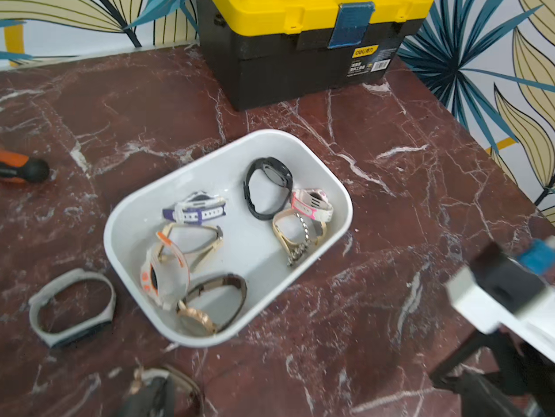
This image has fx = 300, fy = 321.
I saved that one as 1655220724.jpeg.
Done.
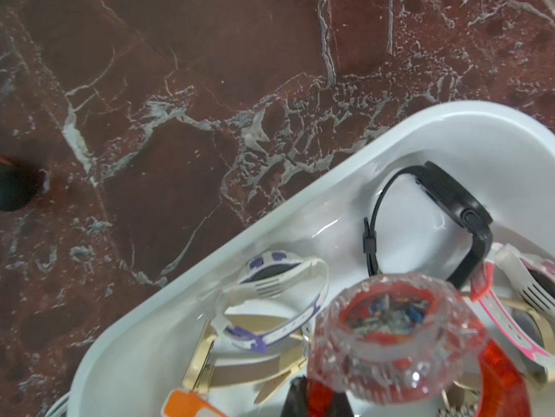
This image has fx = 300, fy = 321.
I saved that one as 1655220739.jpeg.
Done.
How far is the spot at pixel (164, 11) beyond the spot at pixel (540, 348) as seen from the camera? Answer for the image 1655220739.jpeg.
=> approximately 3.6 in
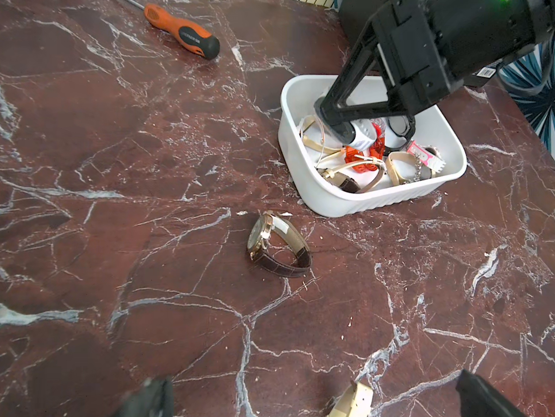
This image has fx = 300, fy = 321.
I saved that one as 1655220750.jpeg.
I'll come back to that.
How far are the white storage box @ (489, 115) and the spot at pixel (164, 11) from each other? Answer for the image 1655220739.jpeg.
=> approximately 8.1 in
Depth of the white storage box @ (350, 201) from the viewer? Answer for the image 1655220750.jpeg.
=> approximately 12.0 in
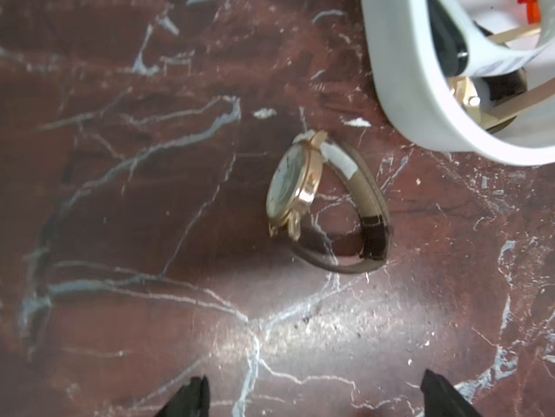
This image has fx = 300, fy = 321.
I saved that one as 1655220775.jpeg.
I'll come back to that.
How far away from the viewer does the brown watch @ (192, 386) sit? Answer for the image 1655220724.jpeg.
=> approximately 11.4 in
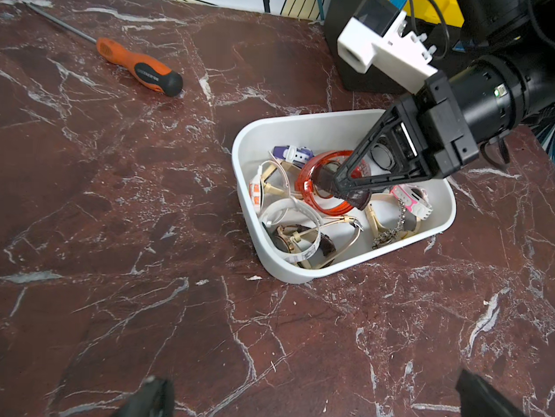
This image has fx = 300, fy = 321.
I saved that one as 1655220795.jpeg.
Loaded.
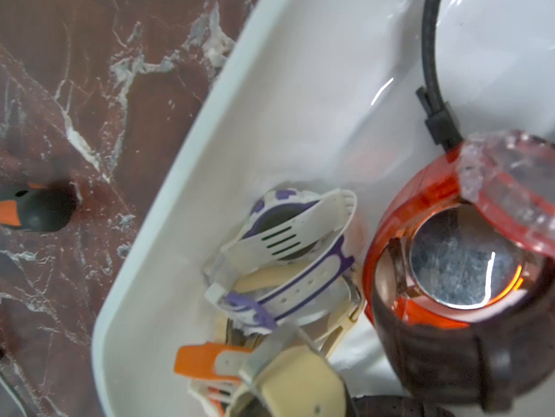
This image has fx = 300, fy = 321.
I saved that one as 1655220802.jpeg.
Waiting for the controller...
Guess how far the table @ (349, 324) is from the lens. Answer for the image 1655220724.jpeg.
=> approximately 13.8 in
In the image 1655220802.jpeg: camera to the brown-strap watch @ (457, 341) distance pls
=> approximately 2.2 in
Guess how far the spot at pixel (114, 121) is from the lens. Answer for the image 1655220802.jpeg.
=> approximately 7.5 in
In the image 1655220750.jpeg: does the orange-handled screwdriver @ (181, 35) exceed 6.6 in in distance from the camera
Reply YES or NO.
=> YES
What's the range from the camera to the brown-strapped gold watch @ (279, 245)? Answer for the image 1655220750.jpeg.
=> approximately 12.6 in
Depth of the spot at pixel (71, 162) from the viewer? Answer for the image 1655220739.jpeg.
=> approximately 8.7 in
